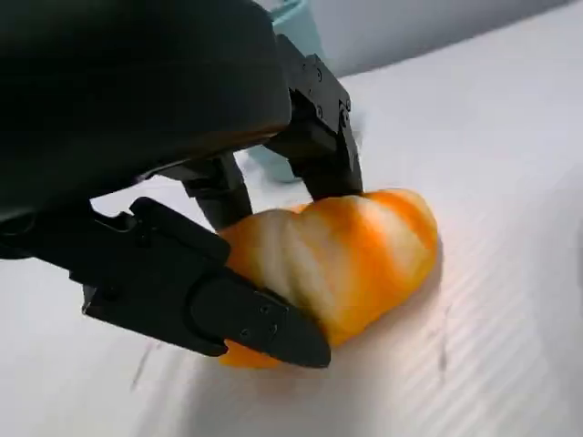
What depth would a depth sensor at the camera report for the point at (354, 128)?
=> approximately 10.6 inches
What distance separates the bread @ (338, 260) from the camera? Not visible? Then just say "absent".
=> approximately 4.9 inches
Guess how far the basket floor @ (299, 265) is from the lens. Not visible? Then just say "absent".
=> absent
